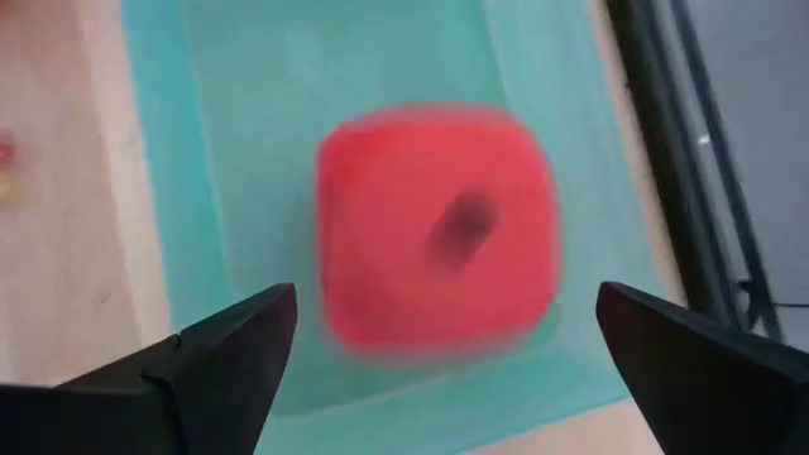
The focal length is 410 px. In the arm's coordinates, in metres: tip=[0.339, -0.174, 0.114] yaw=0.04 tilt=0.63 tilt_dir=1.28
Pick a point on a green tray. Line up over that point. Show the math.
Green tray: at (202, 152)
Where the gripper would land: (381, 311)
Offset right in the image ≈ -0.092 m
Offset up in the image ≈ 0.077 m
Image right, in the arm's axes = (cos(yaw), sin(yaw)) = (cos(0.04), sin(0.04)) = (0.999, 0.040)
Image up, in the arm's axes = (-sin(yaw), cos(yaw)) = (-0.040, 0.999)
Move = offset right × image right + offset up × image up = -0.092 × (0.999, 0.040) + 0.077 × (-0.040, 0.999) = (-0.095, 0.073) m
Goal = tip + move = (0.339, -0.174) + (-0.095, 0.073) = (0.244, -0.101) m
Length of the move = √((-0.095)² + 0.073²) = 0.120 m
Lined up to begin with (within 0.02 m)? 0.120 ≥ 0.02, so no
